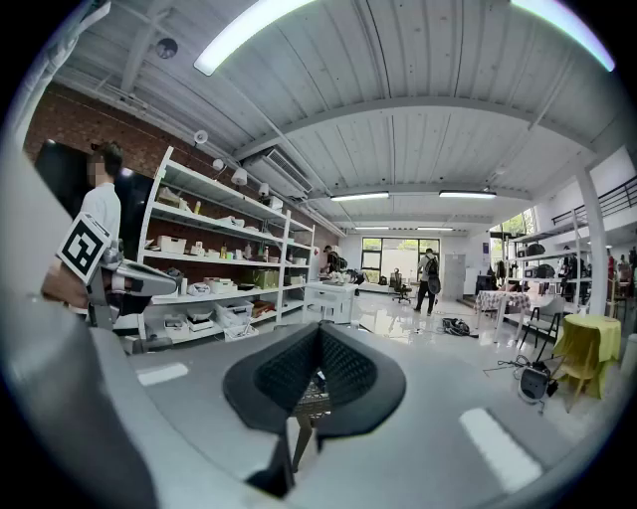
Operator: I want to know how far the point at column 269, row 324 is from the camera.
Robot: 2.23 m
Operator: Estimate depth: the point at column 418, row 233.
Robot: 5.05 m
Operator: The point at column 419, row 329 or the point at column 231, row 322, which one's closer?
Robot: the point at column 231, row 322
